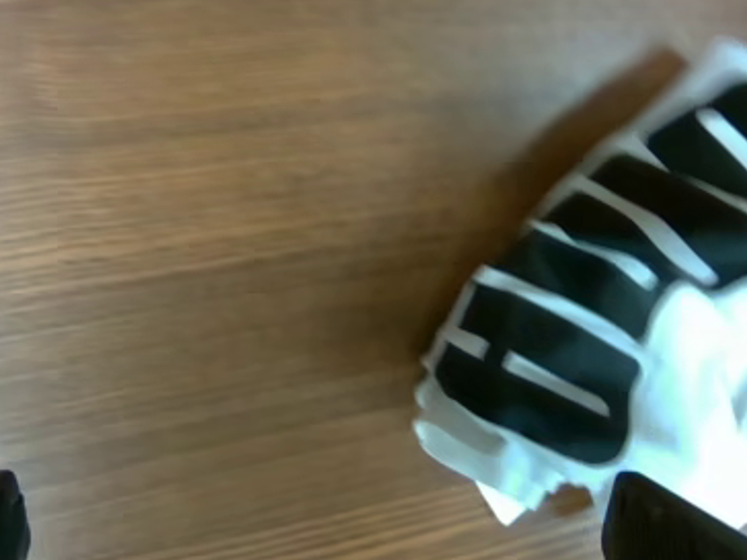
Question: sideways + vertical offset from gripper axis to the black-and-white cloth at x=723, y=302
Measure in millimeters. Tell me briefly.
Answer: Go 161 millimeters right and 56 millimeters down.

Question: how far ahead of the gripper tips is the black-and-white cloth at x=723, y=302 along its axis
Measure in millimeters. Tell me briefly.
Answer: 162 millimeters from the fingertips.

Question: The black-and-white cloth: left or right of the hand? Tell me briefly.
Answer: The answer is right.

